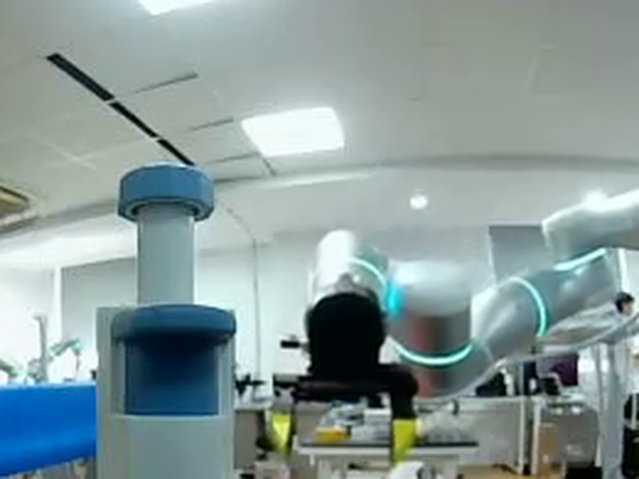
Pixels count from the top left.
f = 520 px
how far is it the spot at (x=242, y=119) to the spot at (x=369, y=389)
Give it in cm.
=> 304.9 cm
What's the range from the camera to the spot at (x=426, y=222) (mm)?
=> 5474 mm
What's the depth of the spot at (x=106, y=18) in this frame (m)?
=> 2.148 m
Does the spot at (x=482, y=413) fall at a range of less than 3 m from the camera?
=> no
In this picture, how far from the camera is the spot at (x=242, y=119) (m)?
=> 3.330 m
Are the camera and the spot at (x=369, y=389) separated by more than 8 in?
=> yes
